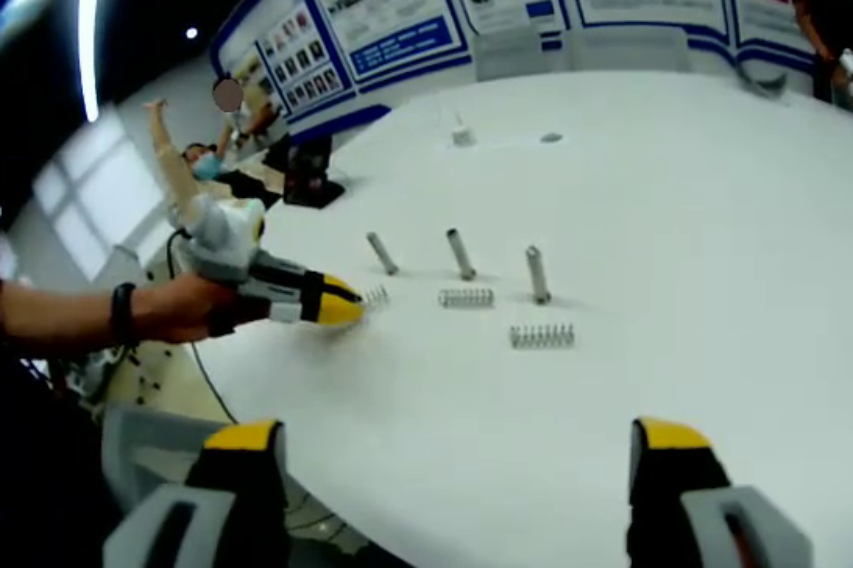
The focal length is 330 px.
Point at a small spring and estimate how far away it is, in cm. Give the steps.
Pixel: (545, 336)
Endpoints: (510, 338), (574, 335)
Size in pixels = sqrt((574 - 510)^2 + (338 - 335)^2) = 64 px
Actual size: about 5.2 cm
Depth = focal length * actual size / size in pixels = 330 * 5.2 / 64 = 26.8 cm
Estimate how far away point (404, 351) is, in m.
0.293
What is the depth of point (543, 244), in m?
0.339
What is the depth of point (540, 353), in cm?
25.0
